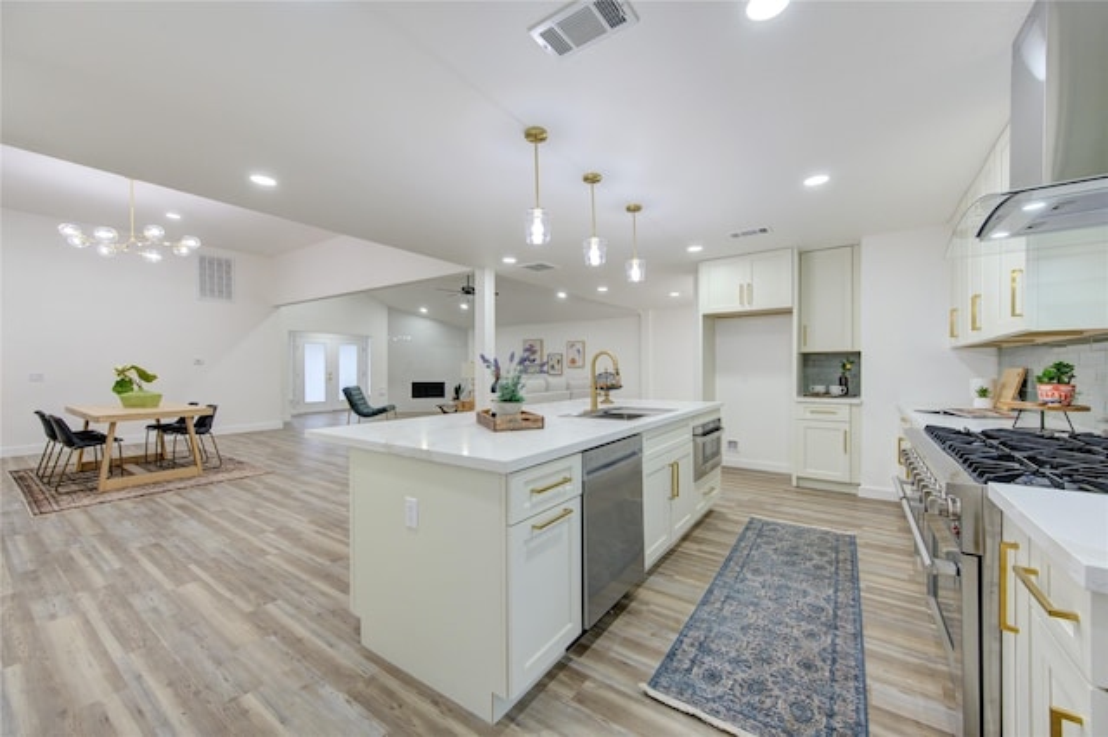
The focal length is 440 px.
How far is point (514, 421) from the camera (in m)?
2.18
